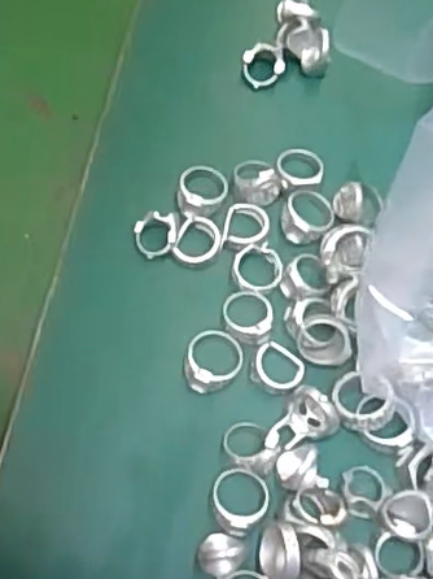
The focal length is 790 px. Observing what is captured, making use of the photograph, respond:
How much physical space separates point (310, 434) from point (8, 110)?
3.341ft

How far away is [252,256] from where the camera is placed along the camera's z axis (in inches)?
15.09

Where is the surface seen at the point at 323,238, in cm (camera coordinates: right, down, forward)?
(5.0, -2.4, 37.8)

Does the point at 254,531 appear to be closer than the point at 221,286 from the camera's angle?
Yes

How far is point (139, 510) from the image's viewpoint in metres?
0.337

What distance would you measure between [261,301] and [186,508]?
10.1cm

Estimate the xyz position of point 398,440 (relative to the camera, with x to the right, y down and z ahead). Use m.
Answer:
(0.078, 0.065, 0.347)

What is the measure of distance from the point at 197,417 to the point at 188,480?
1.14 inches

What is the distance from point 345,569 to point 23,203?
946 millimetres

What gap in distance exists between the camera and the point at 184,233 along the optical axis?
1.262 feet

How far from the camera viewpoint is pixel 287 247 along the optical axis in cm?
38.8

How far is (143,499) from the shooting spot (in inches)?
13.38

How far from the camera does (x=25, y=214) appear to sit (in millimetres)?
1157

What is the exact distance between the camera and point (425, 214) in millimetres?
330

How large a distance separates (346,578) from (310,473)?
0.046m

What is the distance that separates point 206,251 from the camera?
1.252ft

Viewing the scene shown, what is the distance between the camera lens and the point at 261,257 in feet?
1.257

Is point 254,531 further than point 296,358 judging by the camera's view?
No

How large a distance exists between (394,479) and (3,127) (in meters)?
1.019

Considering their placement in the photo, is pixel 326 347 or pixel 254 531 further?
pixel 326 347

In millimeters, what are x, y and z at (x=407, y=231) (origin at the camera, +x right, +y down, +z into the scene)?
(78, -23, 334)
